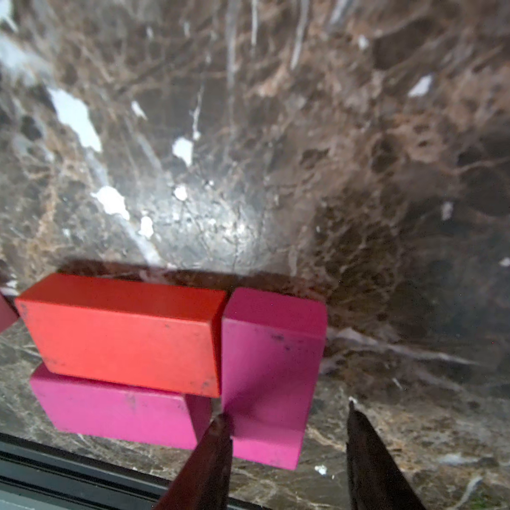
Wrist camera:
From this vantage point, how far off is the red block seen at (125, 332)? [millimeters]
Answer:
It's about 83 millimeters away.
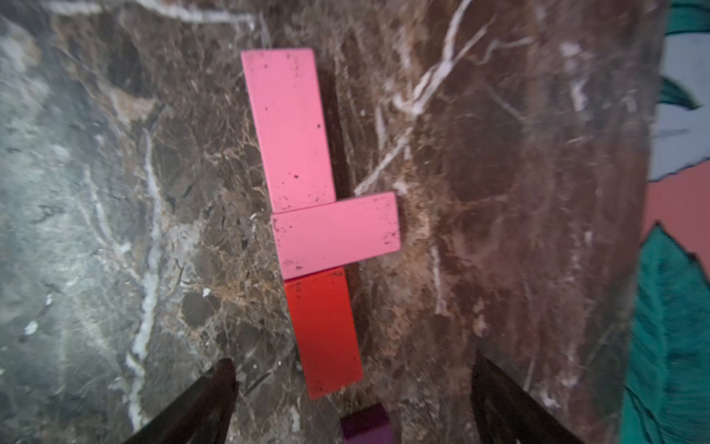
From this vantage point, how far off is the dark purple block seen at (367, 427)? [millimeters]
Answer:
It's about 145 millimeters away.
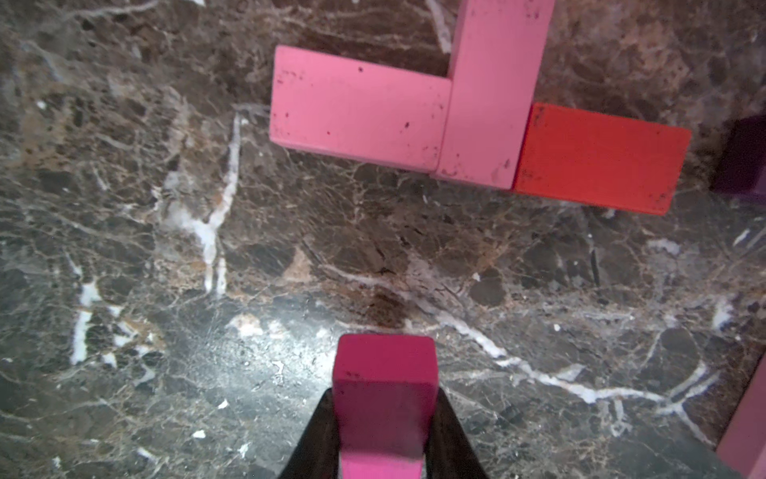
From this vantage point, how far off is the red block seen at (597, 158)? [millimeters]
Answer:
It's about 100 millimeters away.
